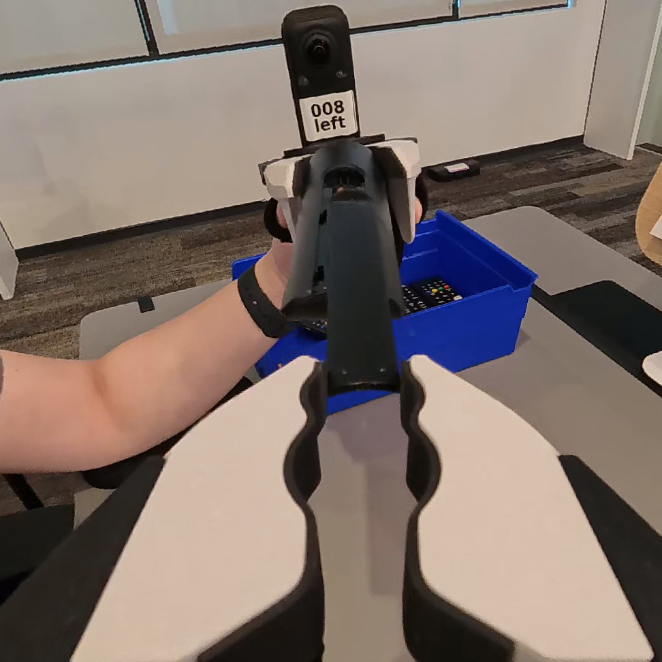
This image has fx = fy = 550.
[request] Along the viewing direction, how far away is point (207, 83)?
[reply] 2772 millimetres
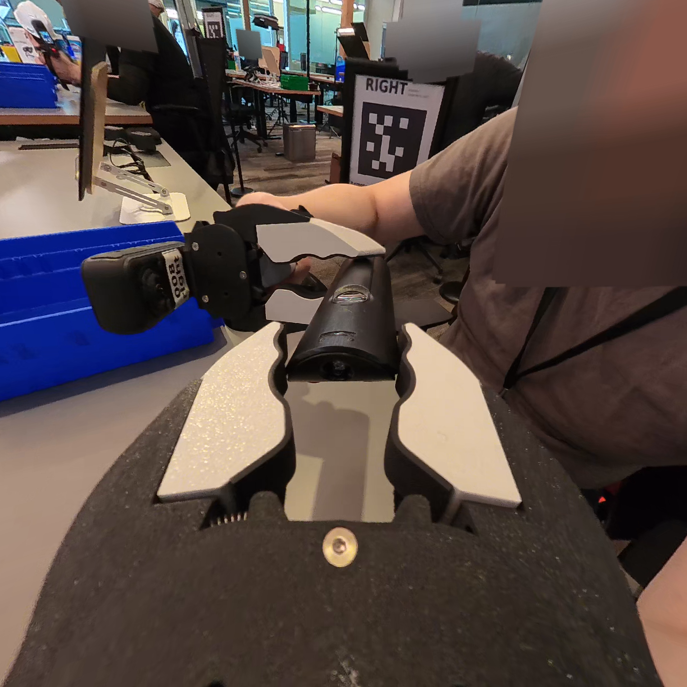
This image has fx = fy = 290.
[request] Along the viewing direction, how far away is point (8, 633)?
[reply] 201 millimetres
